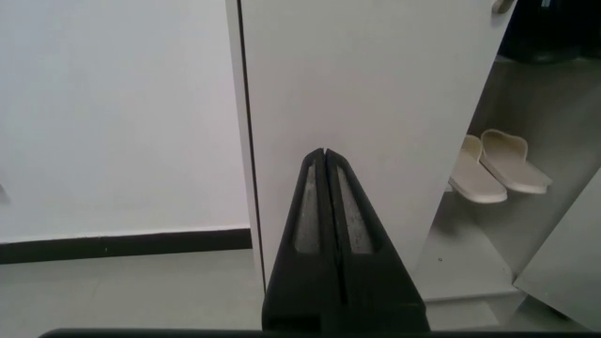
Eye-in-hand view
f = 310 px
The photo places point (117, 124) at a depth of 51.6 centimeters.
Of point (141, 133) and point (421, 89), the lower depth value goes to point (421, 89).
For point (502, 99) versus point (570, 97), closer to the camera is point (570, 97).
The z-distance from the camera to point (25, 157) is 53.6 centimeters.
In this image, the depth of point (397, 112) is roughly 27.9 centimeters.
